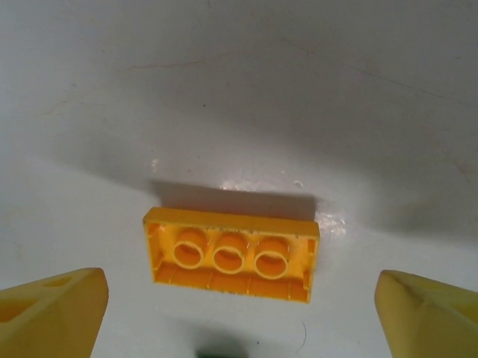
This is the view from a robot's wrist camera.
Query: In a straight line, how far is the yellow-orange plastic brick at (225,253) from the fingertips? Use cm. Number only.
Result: 2.5
